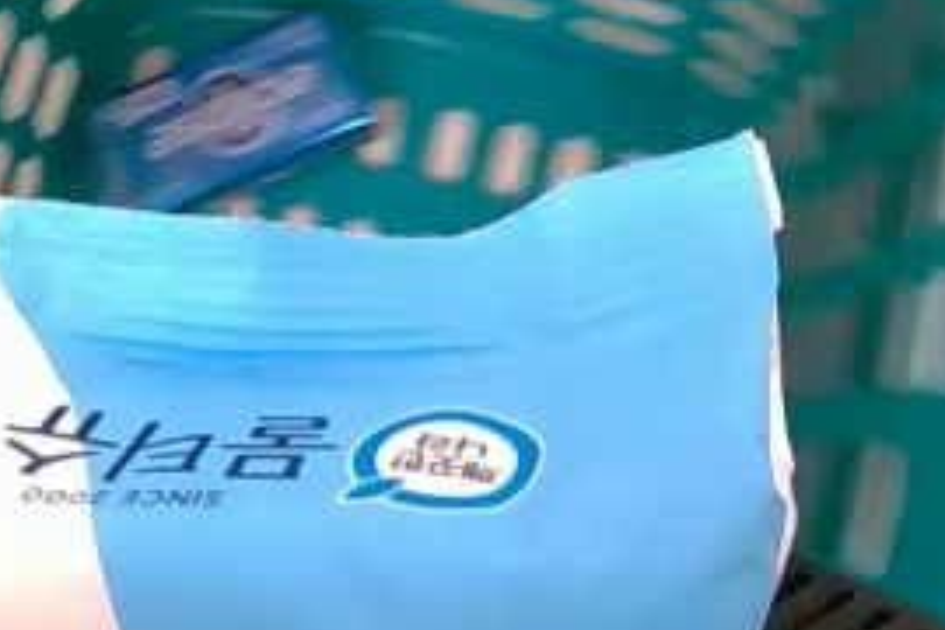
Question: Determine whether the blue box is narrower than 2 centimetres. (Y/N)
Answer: N.

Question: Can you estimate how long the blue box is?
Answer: Around 7.8 centimetres.

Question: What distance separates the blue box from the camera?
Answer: Around 38.1 centimetres.

